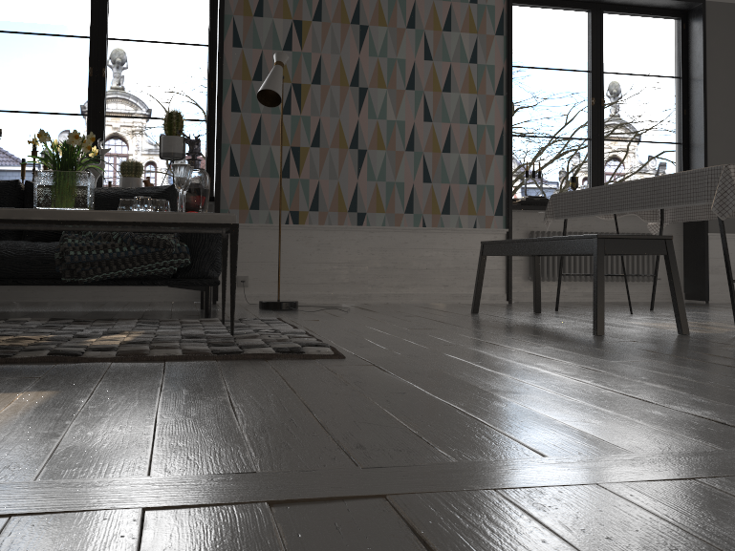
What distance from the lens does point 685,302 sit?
7.33 metres

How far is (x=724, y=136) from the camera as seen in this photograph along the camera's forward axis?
7.21 m

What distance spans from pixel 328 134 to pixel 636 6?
304cm

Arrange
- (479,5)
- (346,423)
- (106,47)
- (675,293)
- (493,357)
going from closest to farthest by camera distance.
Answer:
1. (346,423)
2. (493,357)
3. (675,293)
4. (106,47)
5. (479,5)

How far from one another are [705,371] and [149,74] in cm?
3615

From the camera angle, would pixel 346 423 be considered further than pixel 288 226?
No

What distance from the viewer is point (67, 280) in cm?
441

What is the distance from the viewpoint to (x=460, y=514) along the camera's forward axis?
109 cm

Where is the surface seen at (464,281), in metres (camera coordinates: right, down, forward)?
(0.77, 0.04, 6.71)

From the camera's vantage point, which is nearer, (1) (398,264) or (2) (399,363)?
(2) (399,363)

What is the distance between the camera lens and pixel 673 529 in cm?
104

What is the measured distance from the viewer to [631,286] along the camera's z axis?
7348 millimetres

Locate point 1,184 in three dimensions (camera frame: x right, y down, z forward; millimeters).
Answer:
(-2144, -534, 4960)

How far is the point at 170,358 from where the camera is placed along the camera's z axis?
270 centimetres

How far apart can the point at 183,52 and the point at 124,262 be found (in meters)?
33.9

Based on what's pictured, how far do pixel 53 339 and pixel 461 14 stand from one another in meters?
4.63

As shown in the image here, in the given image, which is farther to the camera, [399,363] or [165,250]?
[165,250]

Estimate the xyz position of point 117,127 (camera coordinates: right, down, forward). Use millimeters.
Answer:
(-10651, -6306, 35762)

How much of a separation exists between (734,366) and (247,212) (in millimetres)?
4270

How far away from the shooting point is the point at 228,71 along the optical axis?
6.29 metres

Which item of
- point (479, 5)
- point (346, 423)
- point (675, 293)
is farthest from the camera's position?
point (479, 5)

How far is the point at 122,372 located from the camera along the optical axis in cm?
240

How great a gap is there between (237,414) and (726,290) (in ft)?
21.0
